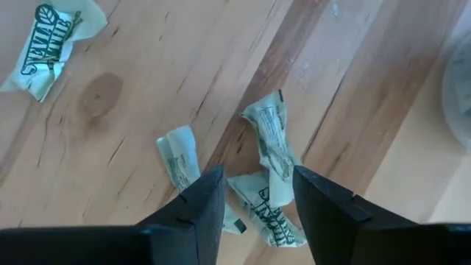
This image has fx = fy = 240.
Input: The green-and-white packet located at [69, 20]: nearer than 5.5 centimeters to the end effector's fingertips?
[a] No [b] Yes
Output: a
